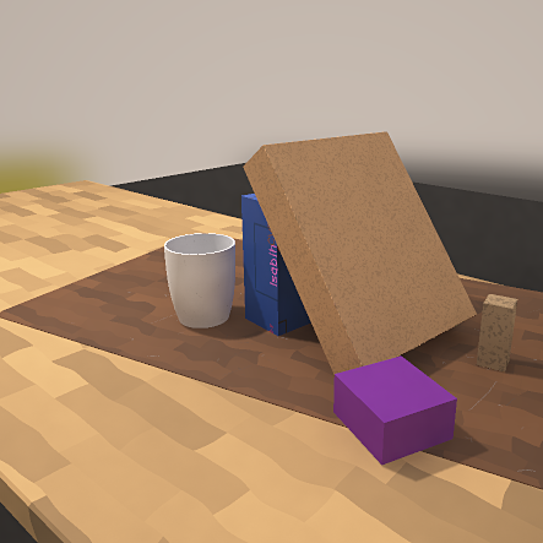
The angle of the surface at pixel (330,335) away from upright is 0 degrees.
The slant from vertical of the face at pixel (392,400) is 90 degrees.
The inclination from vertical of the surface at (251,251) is 0 degrees.
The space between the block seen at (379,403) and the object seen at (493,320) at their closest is 8.6cm.
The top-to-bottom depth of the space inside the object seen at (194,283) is 7.8cm.
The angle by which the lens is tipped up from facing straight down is 69 degrees.
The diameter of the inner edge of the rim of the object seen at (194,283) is 6.6cm.
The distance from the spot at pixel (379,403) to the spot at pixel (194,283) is 23.1cm.
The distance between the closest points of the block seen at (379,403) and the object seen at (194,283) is 17.5cm.
